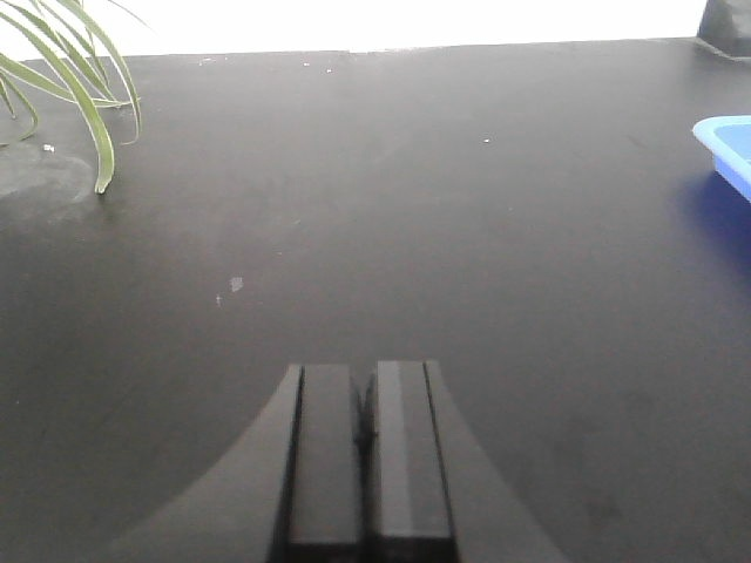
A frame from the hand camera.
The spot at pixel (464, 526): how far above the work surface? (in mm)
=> 156 mm
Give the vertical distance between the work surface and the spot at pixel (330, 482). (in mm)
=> 149 mm
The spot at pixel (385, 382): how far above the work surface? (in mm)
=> 145 mm
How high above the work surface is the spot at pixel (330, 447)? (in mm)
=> 147 mm
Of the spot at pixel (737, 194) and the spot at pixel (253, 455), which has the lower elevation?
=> the spot at pixel (737, 194)
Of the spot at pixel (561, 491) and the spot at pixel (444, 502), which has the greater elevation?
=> the spot at pixel (444, 502)
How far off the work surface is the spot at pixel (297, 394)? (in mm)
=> 145 mm
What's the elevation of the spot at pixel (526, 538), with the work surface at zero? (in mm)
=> 157 mm
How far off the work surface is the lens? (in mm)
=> 225 mm
